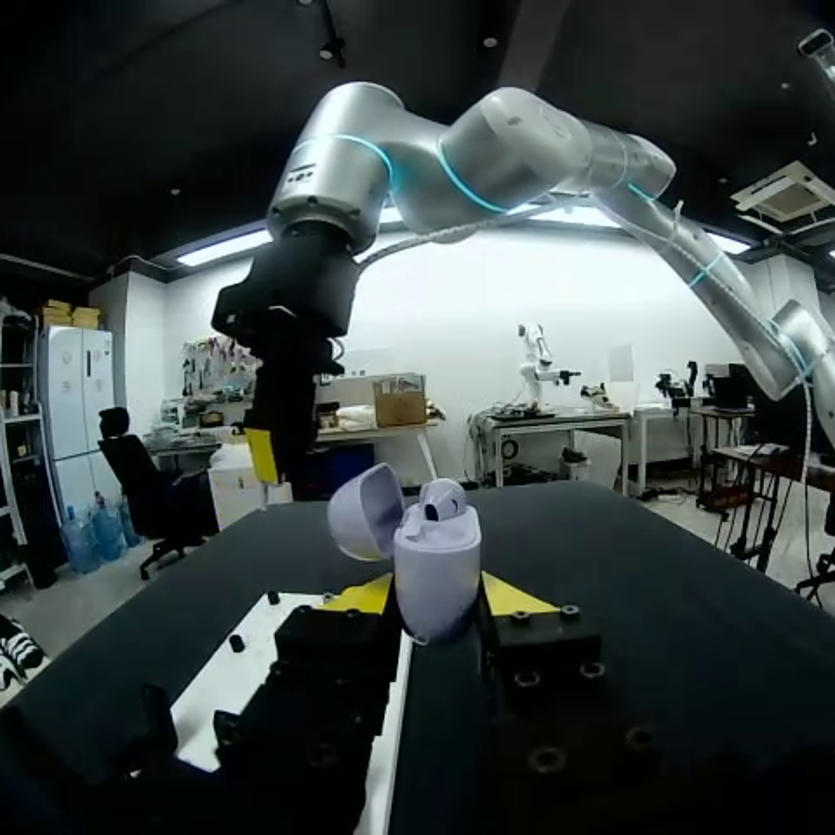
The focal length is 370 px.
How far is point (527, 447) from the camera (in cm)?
320.2
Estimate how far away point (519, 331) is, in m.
2.901
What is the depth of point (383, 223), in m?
2.973
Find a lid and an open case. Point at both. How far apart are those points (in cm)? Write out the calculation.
Lid: pixel (362, 512), depth ≈ 11.0 cm
Open case: pixel (439, 561), depth ≈ 9.5 cm
Difference in the image plane ≈ 2.6 cm
Depth difference = 11.0 − 9.5 = 1.5 cm
Straight-line distance = √(difference in the image plane² + depth difference²) = √(2.6² + 1.5²) = 3.0 cm
